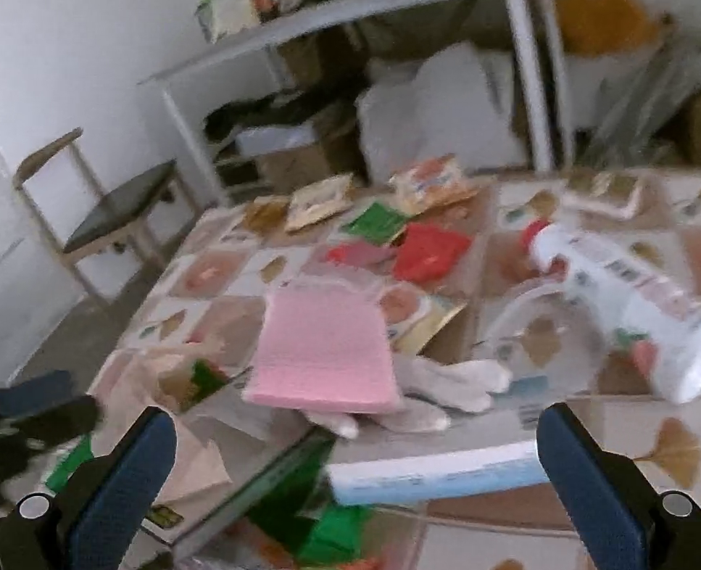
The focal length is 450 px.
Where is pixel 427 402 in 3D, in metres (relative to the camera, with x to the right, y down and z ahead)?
(0.044, 0.067, 0.248)

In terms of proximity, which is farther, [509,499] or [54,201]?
[54,201]

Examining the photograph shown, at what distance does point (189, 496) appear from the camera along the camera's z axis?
0.191m

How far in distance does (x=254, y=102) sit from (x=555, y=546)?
1.538 meters

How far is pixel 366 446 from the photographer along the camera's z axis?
232 millimetres

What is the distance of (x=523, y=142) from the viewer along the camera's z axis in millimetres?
1411

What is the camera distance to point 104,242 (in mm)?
1151

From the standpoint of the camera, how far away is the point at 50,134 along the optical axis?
1.495 m

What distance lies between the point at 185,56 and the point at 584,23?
1.822 metres

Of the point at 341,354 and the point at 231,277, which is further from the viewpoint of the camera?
the point at 231,277

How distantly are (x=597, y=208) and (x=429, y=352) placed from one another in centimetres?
23.2

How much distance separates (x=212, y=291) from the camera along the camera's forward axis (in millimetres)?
520

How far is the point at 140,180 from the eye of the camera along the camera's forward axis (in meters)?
1.354

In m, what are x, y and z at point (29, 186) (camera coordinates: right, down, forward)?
(-1.283, -0.397, 1.408)

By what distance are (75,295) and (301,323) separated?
6.560ft

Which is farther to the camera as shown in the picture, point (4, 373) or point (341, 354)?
point (4, 373)

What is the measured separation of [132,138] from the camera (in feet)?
5.893

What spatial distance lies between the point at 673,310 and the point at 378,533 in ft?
0.729

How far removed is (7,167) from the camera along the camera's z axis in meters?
1.377

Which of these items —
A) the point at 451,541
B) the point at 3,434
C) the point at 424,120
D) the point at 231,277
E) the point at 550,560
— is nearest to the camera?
the point at 3,434

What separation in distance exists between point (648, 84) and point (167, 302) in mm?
1361

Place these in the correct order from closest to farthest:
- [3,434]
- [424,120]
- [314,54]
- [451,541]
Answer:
[3,434], [451,541], [424,120], [314,54]

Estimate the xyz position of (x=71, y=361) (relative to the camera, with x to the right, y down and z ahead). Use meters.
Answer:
(-1.081, 0.292, 1.462)
